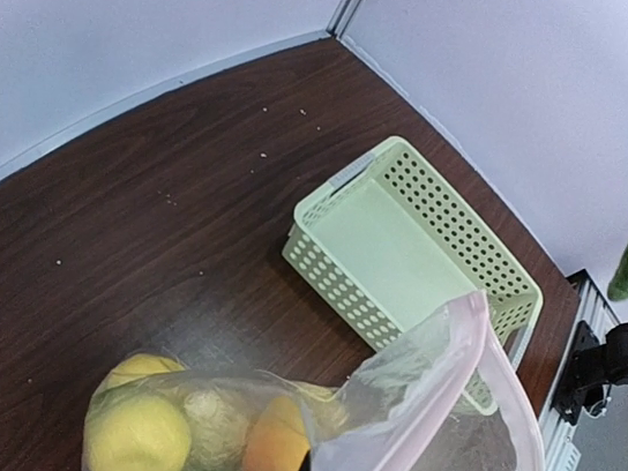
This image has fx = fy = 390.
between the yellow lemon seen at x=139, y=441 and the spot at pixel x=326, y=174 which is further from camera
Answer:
the spot at pixel x=326, y=174
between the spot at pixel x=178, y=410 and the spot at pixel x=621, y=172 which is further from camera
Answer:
the spot at pixel x=621, y=172
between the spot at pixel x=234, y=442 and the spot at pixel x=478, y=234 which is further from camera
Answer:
the spot at pixel x=478, y=234
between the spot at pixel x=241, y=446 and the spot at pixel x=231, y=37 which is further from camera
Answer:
the spot at pixel x=231, y=37
